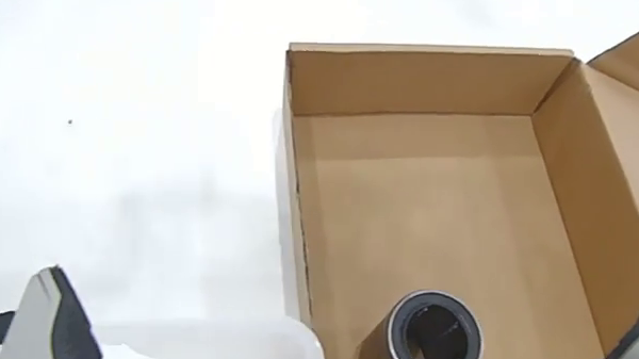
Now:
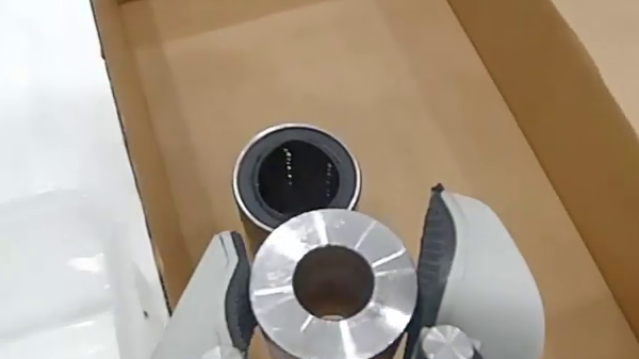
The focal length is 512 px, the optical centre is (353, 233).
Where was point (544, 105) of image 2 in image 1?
[618, 302]
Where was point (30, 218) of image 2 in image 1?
[251, 337]
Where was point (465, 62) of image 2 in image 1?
[557, 239]
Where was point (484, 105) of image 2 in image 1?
[565, 281]
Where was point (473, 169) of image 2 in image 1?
[548, 342]
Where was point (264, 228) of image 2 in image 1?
out of view
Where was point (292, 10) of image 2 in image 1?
[426, 158]
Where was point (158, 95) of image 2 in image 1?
[306, 206]
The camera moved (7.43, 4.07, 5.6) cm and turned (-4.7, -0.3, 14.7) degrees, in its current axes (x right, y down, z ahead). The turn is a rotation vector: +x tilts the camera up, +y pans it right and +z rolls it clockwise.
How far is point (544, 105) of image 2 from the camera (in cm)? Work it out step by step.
Same point in image 1: (618, 302)
Lens distortion: small
With the camera's turn undone = (618, 302) rotated by (4.7, 0.3, -14.7) degrees = (624, 191)
Shift in y = 191 - 105 = 86 px
Pixels from centre = 191 - 233 = -42 px
Depth = (focal length * move down - pixels from centre * move ahead) / shift = (512 * 4.07 - (-42) * 5.6) / 86 = (2083.84 - (-235.2)) / 86 = 2319.04 / 86 = 27.0 cm
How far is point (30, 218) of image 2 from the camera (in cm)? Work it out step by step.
Same point in image 1: (251, 337)
Lens distortion: small
With the camera's turn undone = (251, 337) rotated by (4.7, 0.3, -14.7) degrees = (279, 316)
Shift in x = 279 - 30 = 249 px
Pixels from centre = 279 - 353 = -74 px
Depth = (focal length * move right - pixels from centre * move ahead) / shift = (512 * 7.43 - (-74) * 5.6) / 249 = (3804.16 - (-414.4)) / 249 = 4218.56 / 249 = 16.9 cm
